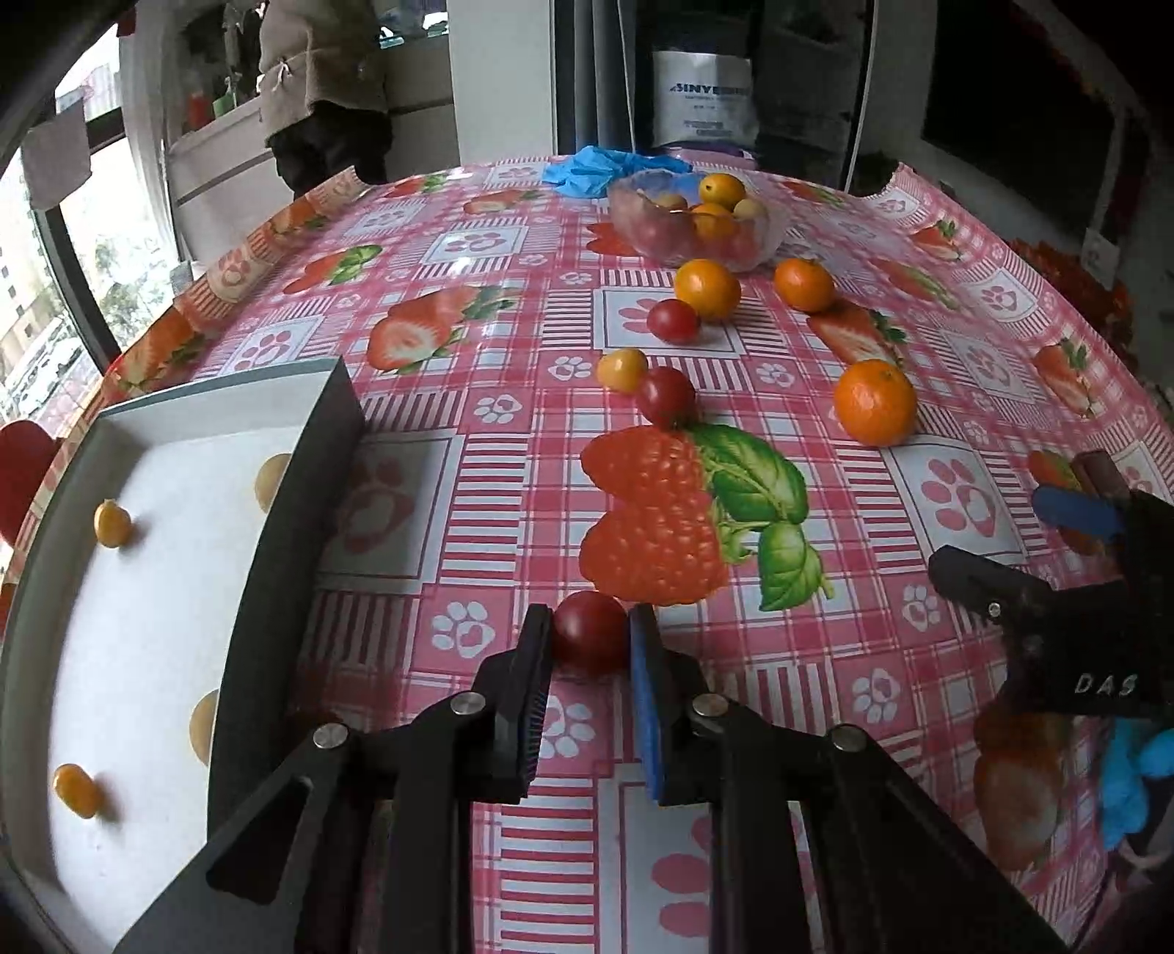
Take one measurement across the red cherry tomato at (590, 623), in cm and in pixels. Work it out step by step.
Real size ≈ 2.2 cm
Edge pixels: (590, 590), (590, 675)
Apparent size = 675 - 590 = 85 px
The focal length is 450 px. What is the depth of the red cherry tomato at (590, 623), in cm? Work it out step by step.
Distance = focal length × real size / apparent size = 450 × 2.2 / 85 = 11.6 cm
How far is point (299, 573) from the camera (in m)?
0.128
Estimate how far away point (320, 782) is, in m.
0.049
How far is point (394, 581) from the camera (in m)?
0.140
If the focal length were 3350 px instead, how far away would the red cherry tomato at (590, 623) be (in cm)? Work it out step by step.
Distance = focal length × real size / apparent size = 3350 × 2.2 / 85 = 86.7 cm
